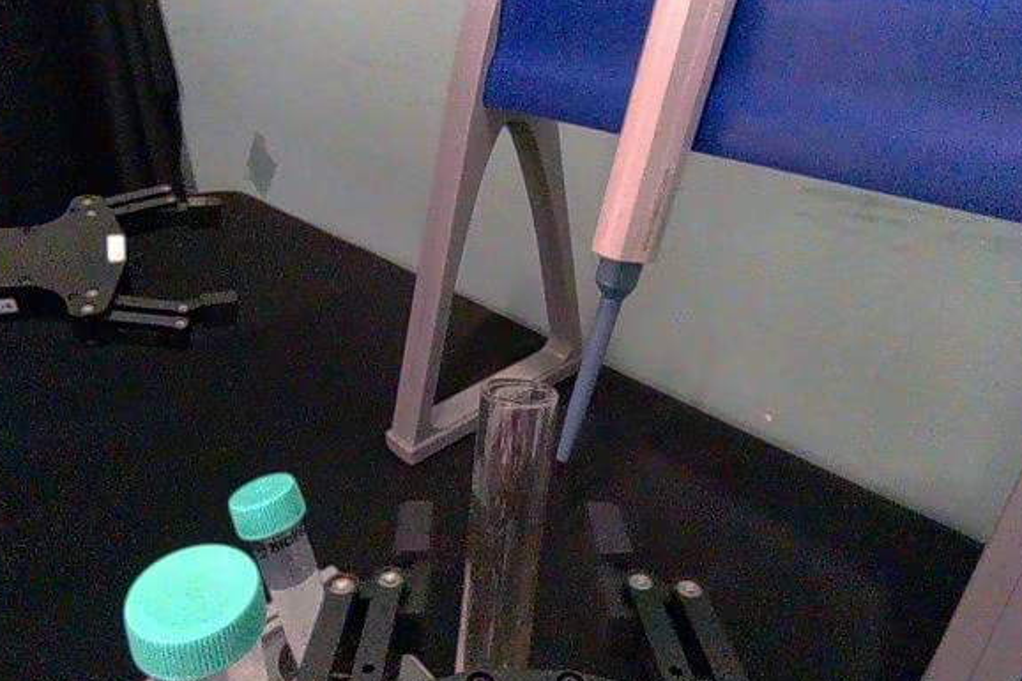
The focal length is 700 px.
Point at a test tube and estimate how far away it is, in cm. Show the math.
Position in the image: (197, 604)
Endpoints: (130, 647), (260, 635)
Size in pixels = √((260 - 130)² + (647 - 635)²) = 131 px
Actual size ≈ 3.1 cm
Depth = focal length × actual size / size in pixels = 700 × 3.1 / 131 = 16.6 cm
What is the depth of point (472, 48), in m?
0.345
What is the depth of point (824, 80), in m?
0.238
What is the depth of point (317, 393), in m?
0.481
